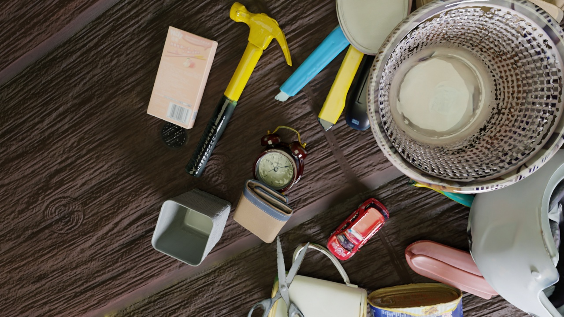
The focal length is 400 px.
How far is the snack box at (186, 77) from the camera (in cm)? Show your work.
Edges: (194, 34), (167, 122)
True span parallel to the image plane: about 15.9 cm
Span in the image = sqrt((194 - 167)^2 + (122 - 34)^2) = 92 px
Distance = focal length * true span / span in the image = 400 * 15.9 / 92 = 69.1 cm
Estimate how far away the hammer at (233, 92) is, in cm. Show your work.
Edges: (242, 4), (193, 176)
True span parallel to the image plane: about 30.4 cm
Span in the image = sqrt((242 - 193)^2 + (176 - 4)^2) = 179 px
Distance = focal length * true span / span in the image = 400 * 30.4 / 179 = 67.9 cm
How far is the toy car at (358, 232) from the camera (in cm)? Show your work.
Edges: (383, 204), (333, 254)
True span parallel to the image plane: about 11.8 cm
Span in the image = sqrt((383 - 333)^2 + (254 - 204)^2) = 71 px
Distance = focal length * true span / span in the image = 400 * 11.8 / 71 = 66.5 cm
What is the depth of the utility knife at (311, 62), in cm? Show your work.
Edges: (277, 100), (344, 34)
True span parallel to the image plane: about 15.3 cm
Span in the image = sqrt((344 - 277)^2 + (100 - 34)^2) = 94 px
Distance = focal length * true span / span in the image = 400 * 15.3 / 94 = 65.1 cm
